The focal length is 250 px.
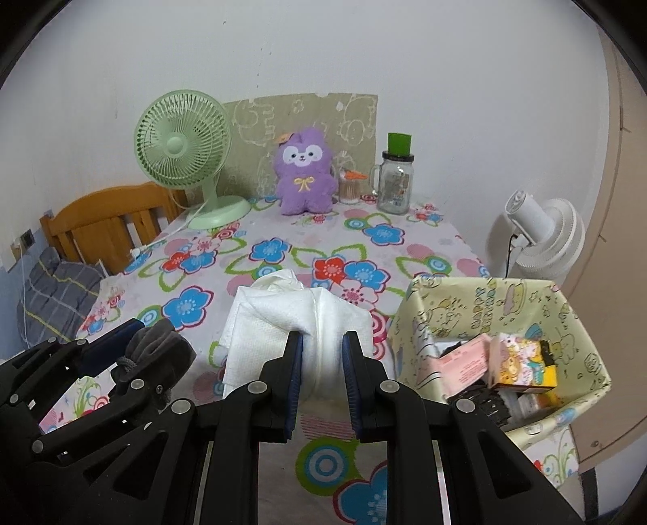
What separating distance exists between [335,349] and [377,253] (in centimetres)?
32.1

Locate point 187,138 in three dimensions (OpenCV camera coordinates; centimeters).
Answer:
(-24.9, -25.8, 36.4)

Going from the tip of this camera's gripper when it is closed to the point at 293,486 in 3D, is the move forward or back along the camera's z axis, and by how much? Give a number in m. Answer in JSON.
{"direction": "forward", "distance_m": 0.023}

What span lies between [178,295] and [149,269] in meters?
0.136

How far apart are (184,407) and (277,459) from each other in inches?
6.36

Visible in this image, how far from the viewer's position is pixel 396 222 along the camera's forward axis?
514 millimetres

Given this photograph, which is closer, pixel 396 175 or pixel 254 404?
pixel 254 404

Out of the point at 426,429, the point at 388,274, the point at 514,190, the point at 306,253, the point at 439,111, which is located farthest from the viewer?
the point at 514,190

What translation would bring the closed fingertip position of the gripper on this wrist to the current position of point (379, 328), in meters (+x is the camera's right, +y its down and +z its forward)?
(0.069, 0.026, 0.162)

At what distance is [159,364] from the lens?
10.3 centimetres

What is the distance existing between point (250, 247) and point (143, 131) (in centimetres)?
34.3

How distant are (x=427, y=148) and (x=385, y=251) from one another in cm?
38.4

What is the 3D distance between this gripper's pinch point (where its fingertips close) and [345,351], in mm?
24

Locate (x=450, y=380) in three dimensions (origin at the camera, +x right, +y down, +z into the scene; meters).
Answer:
(0.112, 0.090, 0.183)

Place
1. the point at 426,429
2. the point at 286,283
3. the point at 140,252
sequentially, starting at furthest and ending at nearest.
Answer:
the point at 140,252 > the point at 286,283 > the point at 426,429

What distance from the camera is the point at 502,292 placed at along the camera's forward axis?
0.206 m

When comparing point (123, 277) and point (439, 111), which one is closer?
point (123, 277)

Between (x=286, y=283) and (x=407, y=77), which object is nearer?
(x=286, y=283)

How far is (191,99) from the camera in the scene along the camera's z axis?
1.071ft

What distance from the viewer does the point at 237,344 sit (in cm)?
11.3

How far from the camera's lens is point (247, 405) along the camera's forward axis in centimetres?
6.8

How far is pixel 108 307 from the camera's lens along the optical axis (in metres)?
0.315

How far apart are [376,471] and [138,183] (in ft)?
2.985

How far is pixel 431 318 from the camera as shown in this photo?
0.228 meters

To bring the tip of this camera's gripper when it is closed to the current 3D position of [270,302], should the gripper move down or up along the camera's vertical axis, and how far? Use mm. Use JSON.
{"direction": "up", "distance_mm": 24}

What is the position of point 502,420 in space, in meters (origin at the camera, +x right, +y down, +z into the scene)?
(0.146, 0.116, 0.136)

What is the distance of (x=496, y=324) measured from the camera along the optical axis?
0.745 ft
